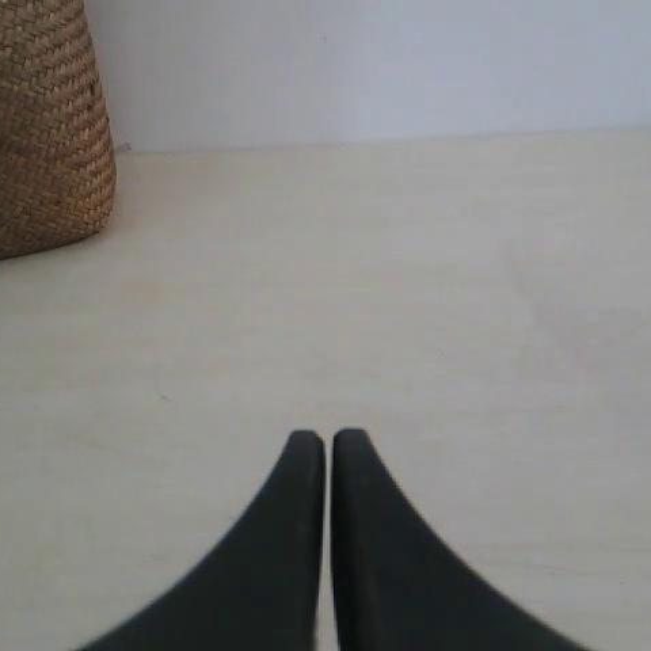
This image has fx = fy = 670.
Please report the left/right offset of the basket at x=10, y=159 from the gripper. Give it in millimeters. No need to be exact. Answer: left by 217 mm
How far must the jaws travel forward to reach the level of the basket at x=10, y=159 in millimeters? No need to be exact. Answer: approx. 364 mm
